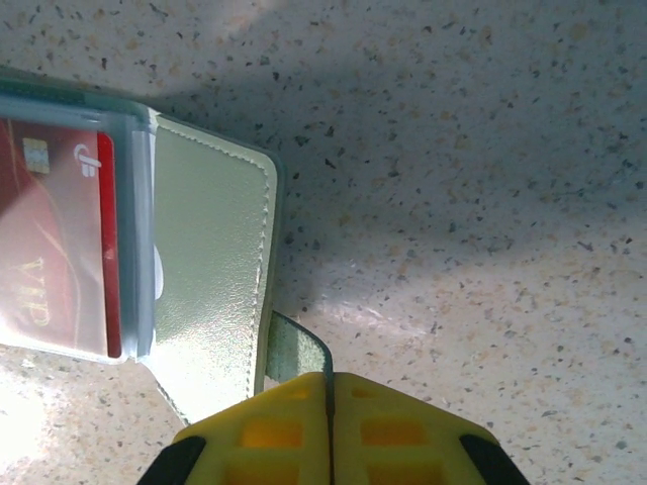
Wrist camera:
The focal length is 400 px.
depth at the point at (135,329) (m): 0.151
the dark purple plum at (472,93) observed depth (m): Dark purple plum not visible.
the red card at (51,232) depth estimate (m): 0.136
